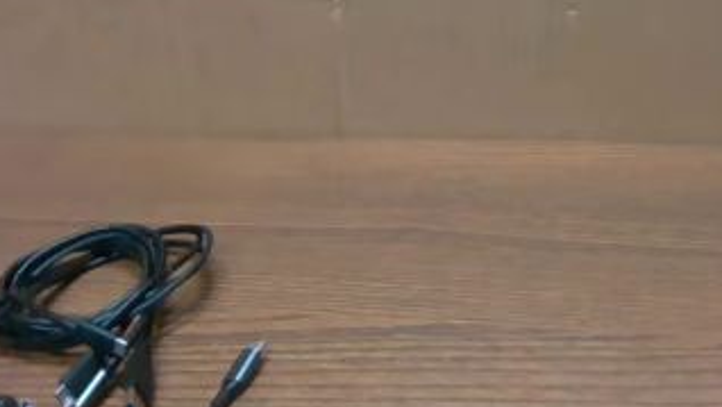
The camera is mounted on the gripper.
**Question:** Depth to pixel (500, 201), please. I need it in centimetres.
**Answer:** It's roughly 52.6cm from the lens.

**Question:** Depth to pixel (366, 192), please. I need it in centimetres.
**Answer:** It's roughly 55.8cm from the lens.

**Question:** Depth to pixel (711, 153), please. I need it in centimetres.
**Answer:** It's roughly 57.0cm from the lens.

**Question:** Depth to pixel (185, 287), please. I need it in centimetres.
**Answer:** It's roughly 46.6cm from the lens.

